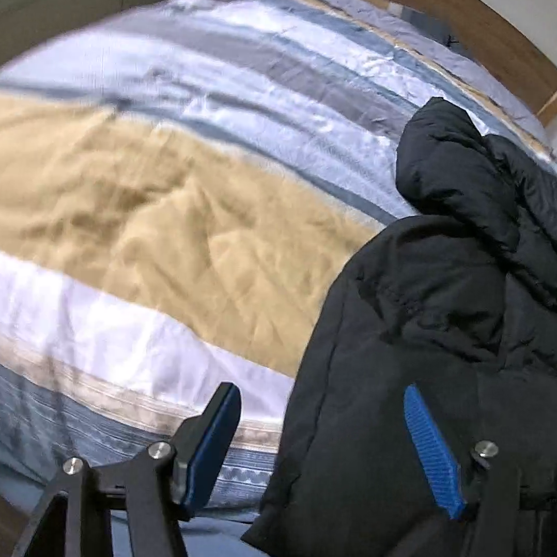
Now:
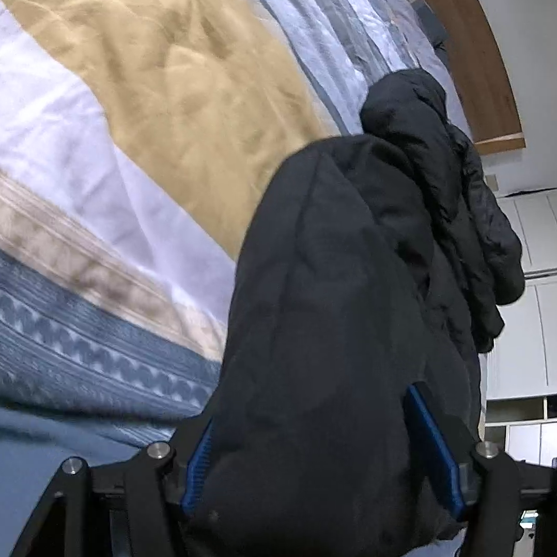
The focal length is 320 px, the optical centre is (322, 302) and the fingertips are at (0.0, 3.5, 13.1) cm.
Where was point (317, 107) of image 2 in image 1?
[350, 215]
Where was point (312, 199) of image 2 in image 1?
[340, 335]
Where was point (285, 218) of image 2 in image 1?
[321, 356]
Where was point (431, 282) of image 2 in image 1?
[505, 324]
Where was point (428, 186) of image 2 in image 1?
[479, 229]
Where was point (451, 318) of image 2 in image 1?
[536, 348]
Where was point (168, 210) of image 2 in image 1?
[258, 371]
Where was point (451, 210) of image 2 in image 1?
[510, 239]
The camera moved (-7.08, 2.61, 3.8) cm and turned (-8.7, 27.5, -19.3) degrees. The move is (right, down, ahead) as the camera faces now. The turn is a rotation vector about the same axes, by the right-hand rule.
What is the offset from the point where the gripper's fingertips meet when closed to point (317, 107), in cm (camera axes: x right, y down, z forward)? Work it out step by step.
In image 1: (350, 215)
Lens distortion: significant, but it mostly cancels in the depth
With the camera's turn undone = (350, 215) rotated by (8.7, -27.5, 19.3) degrees = (230, 142)
Parallax in x = 230 - 317 = -87 px
Pixels from centre = 230 - 322 = -92 px
Depth = (focal length * move right - pixels from centre * move ahead) / parallax = (320 * (-7.08) - (-92) * 3.8) / (-87) = (-2265.6 - (-349.6)) / (-87) = -1916 / (-87) = 22.0 cm
Right of the camera ~ -0.4 cm
Down from the camera ~ -15.6 cm
From the fingertips = (right, down, depth) - fingertips = (-0.4, -15.6, 22.0) - (0.0, 3.5, 13.1) = (-0.4, -19.1, 8.9) cm
Would the fingertips close on that exact spot? no
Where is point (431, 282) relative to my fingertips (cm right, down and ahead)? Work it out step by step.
In image 1: (505, 324)
Lens distortion: too large to triangulate
Depth ~ 25.7 cm
Right of the camera ~ 9.1 cm
Down from the camera ~ -1.7 cm
From the fingertips = (right, down, depth) - fingertips = (9.1, -1.7, 25.7) - (0.0, 3.5, 13.1) = (9.1, -5.2, 12.6) cm
Would the fingertips close on that exact spot? no
